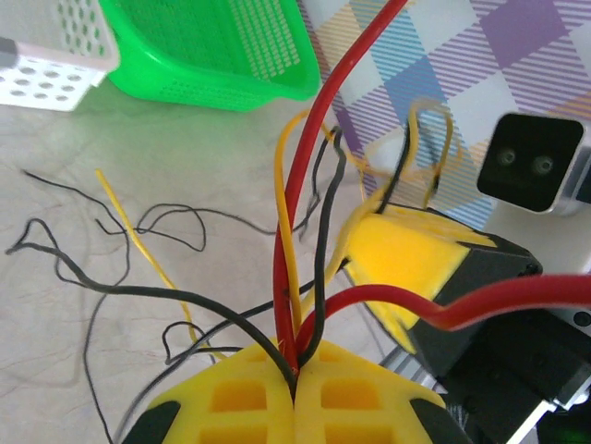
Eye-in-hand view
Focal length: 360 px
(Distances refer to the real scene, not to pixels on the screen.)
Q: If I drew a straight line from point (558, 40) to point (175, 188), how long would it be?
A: 564 mm
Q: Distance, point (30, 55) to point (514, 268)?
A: 284 mm
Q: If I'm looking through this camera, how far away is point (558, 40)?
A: 511 mm
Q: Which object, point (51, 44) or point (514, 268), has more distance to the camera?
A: point (51, 44)
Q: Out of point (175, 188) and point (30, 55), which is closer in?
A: point (30, 55)
